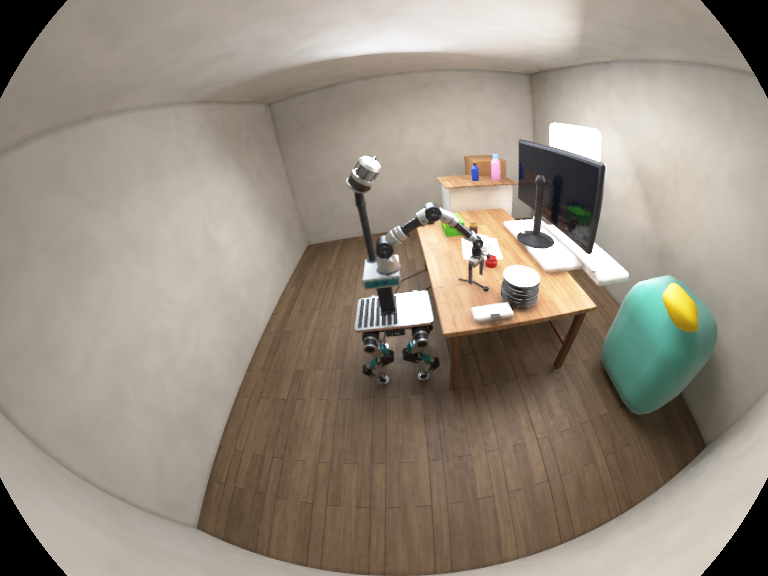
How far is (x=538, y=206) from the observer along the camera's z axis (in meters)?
1.83

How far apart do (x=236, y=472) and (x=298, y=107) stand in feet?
15.35

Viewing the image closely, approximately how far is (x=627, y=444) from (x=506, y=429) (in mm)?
1076

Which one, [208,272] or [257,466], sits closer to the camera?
[257,466]

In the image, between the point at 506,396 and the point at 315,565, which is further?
the point at 506,396

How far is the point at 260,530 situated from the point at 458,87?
5544mm

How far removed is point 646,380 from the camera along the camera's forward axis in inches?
39.73

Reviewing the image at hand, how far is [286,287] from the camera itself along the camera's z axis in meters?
3.59

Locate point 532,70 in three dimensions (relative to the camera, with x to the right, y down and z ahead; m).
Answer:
(2.249, -3.293, 2.446)

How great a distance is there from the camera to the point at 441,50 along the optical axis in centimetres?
190.9

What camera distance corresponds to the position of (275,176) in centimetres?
349.4

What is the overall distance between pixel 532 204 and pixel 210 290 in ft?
10.33

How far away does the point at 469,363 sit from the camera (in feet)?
6.84

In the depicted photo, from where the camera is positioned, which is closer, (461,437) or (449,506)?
(449,506)

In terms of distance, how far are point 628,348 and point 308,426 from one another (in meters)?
2.53

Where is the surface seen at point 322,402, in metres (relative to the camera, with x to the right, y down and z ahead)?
(-0.521, 0.969, 1.996)

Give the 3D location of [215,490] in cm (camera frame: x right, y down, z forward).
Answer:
(-136.4, 163.9, 130.7)

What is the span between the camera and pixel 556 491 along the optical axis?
3.415ft

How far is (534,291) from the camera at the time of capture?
56.99 inches

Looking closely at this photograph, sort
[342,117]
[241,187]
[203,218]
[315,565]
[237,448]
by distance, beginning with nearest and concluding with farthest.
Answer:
[315,565] → [237,448] → [203,218] → [241,187] → [342,117]

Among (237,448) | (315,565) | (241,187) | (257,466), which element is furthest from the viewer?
(241,187)

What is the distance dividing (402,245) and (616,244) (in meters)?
3.08

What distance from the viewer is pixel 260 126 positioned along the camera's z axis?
2.97 metres
